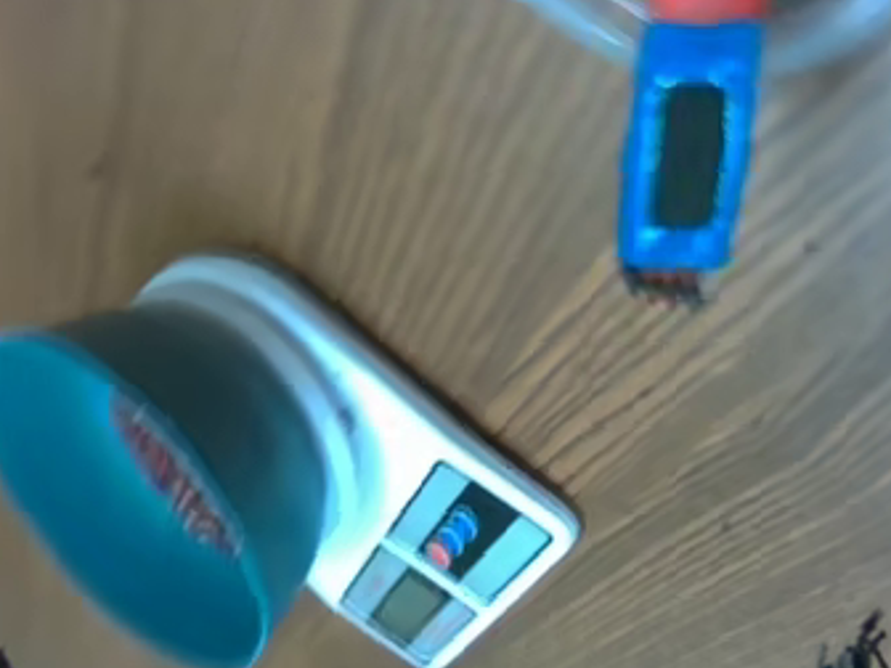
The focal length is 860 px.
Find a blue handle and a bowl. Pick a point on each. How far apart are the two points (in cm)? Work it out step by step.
Blue handle: at (688, 170), depth: about 16.0 cm
Bowl: at (147, 515), depth: about 43.2 cm
Difference across the image: about 21.2 cm
Depth difference = 43.2 - 16.0 = 27.2 cm
Straight-line distance = sqrt(difference across the image^2 + depth difference^2) = sqrt(21.2^2 + 27.2^2) = 34.5 cm
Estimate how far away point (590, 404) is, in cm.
31.6
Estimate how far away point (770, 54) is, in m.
0.156
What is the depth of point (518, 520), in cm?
34.4
